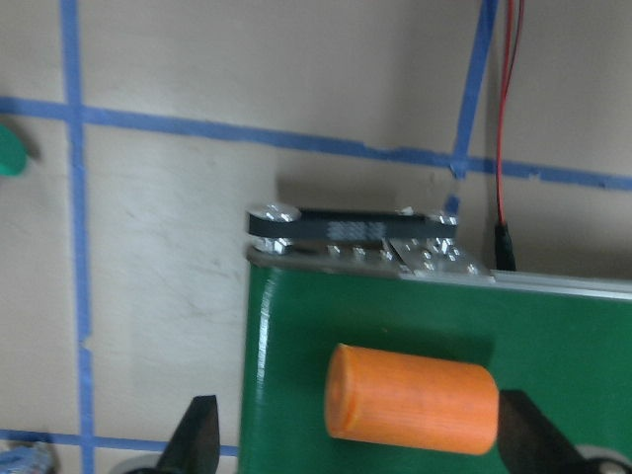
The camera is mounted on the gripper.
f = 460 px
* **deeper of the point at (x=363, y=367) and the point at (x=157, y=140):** the point at (x=157, y=140)
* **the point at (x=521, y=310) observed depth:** 0.271 metres
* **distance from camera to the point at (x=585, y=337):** 0.278 metres
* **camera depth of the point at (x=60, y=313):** 0.337 metres
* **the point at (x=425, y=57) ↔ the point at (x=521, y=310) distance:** 0.173 metres
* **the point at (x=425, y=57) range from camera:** 0.302 metres
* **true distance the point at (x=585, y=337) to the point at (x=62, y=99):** 0.362 metres
